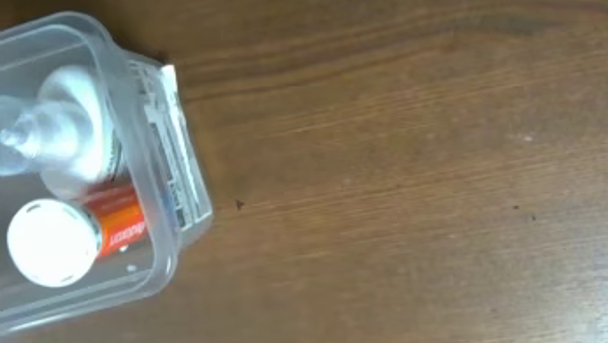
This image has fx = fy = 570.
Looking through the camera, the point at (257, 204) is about 355 mm away.
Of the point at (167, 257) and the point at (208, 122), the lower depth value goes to the point at (167, 257).
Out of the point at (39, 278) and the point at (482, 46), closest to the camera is the point at (39, 278).
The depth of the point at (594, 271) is 325 mm.
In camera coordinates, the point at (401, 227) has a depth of 341 mm.
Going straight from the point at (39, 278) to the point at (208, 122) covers 154 mm.
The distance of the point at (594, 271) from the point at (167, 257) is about 242 mm.
